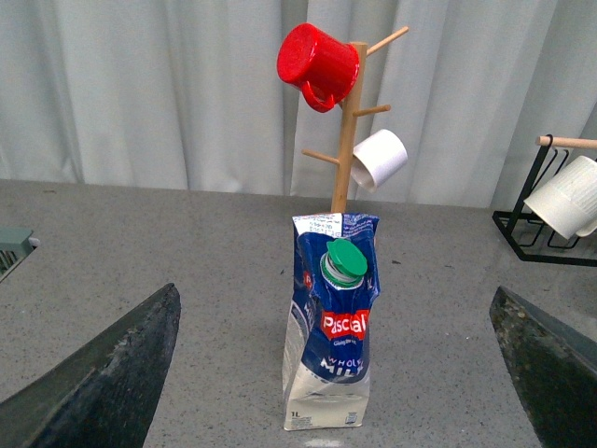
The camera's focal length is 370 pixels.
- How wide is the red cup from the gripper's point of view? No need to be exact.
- 0.09 m.
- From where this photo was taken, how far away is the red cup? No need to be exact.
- 0.40 m.
